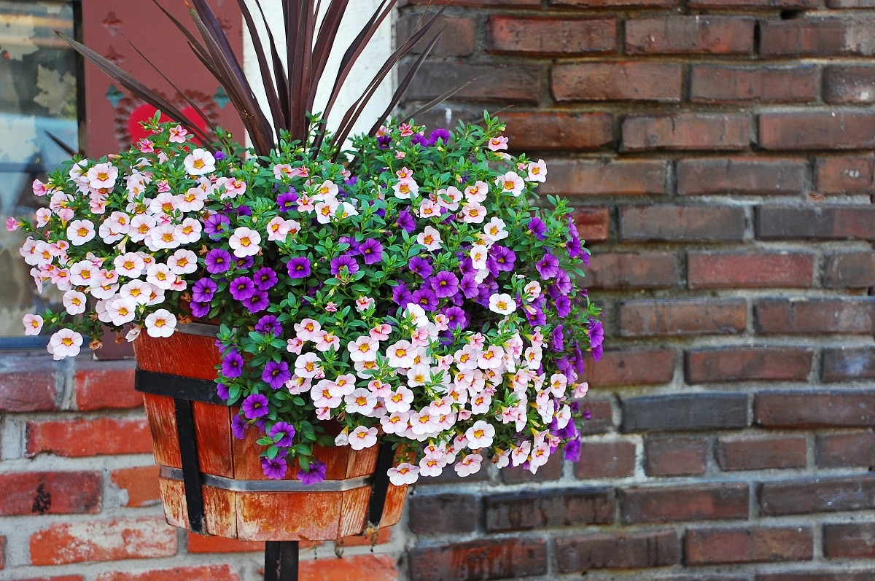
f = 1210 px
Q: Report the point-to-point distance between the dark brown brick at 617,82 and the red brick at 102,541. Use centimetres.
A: 105
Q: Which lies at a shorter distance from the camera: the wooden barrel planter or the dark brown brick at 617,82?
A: wooden barrel planter
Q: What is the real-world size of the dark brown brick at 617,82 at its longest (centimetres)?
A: 20
